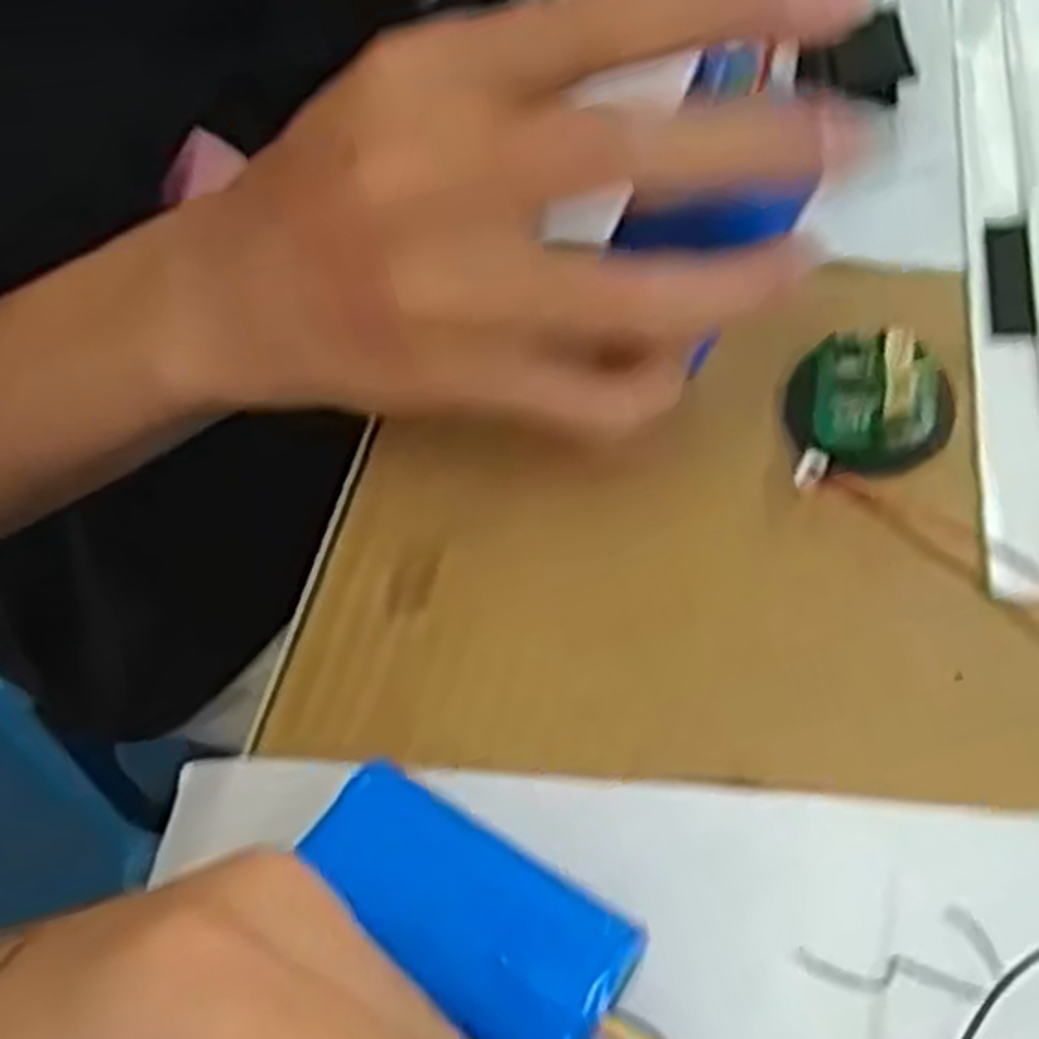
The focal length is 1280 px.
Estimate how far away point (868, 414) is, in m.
0.29
